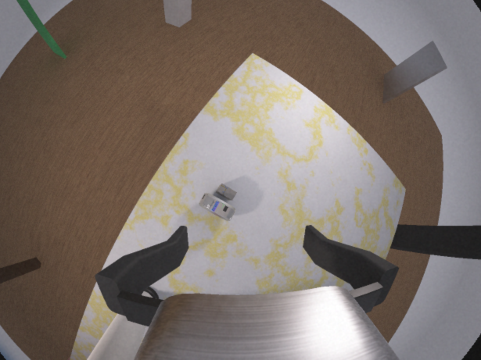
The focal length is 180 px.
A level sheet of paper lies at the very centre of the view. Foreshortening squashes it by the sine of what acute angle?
76 degrees
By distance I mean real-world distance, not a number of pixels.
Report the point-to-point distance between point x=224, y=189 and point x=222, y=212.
6 centimeters
